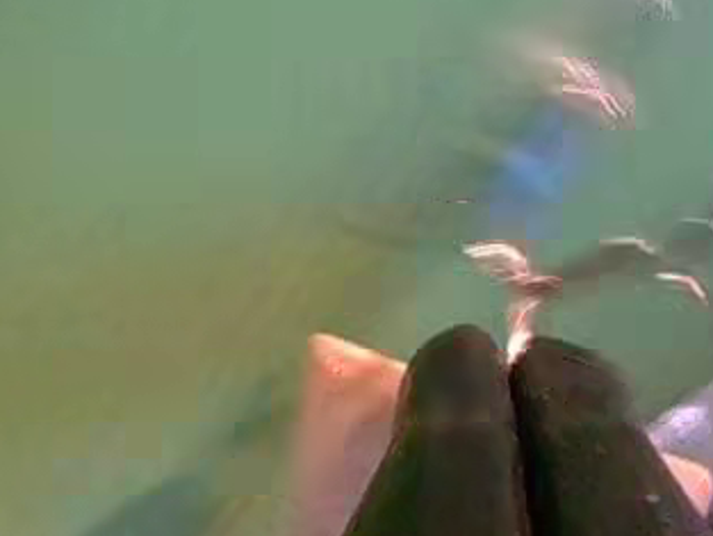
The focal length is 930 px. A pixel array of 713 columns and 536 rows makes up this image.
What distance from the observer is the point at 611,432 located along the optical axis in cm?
7.4

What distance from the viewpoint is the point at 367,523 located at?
0.068m

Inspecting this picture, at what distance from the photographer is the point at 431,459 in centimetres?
6.9

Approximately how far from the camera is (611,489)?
0.221 ft

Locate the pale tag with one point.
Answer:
(347, 429)

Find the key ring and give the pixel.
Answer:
[538,165]

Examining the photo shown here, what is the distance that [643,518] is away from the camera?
0.065 m

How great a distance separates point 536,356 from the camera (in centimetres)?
9.0
